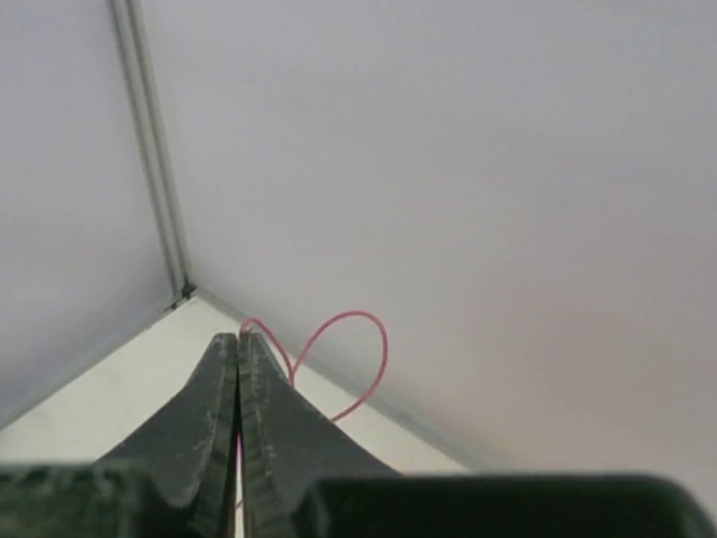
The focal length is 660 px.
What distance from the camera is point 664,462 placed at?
0.636 m

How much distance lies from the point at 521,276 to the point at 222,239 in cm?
43.7

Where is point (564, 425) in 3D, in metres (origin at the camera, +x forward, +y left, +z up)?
(0.687, -0.196, -0.152)

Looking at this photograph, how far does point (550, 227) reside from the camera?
0.578 metres

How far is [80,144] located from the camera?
0.791 meters

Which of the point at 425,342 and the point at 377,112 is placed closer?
the point at 377,112

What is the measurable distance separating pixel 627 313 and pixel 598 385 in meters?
0.090

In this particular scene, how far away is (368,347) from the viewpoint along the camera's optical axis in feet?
2.694

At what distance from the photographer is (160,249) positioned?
3.201ft

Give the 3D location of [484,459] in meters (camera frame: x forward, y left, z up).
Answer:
(0.787, -0.139, -0.216)

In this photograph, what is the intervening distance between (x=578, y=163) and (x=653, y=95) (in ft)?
0.240

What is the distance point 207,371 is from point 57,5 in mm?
733

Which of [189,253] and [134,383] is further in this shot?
[189,253]

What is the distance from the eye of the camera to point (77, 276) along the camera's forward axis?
86.6 cm

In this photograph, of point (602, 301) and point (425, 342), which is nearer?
point (602, 301)

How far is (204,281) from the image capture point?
1000mm

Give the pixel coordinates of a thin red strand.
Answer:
(356,314)

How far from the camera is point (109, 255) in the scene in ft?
2.955
